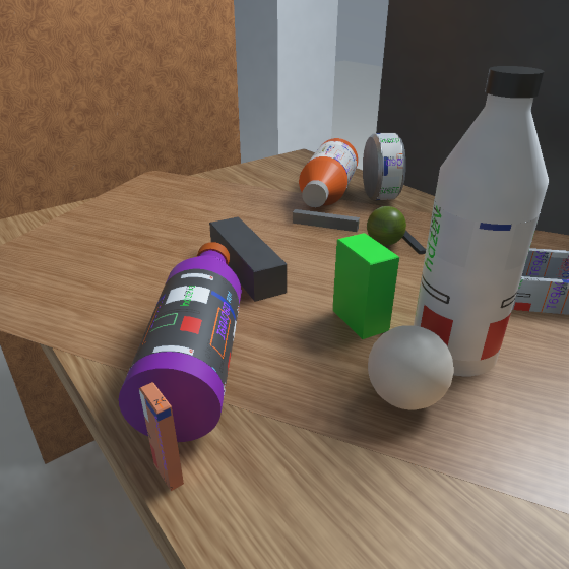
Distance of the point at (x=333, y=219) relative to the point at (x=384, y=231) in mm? ~77mm
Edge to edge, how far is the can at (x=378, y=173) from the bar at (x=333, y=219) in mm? ~65mm
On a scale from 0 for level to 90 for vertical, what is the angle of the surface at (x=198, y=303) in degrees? ~16°
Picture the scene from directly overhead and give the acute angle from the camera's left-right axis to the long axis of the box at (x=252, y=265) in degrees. ~63°
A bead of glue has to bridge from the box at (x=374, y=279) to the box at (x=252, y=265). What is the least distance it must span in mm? ~50mm
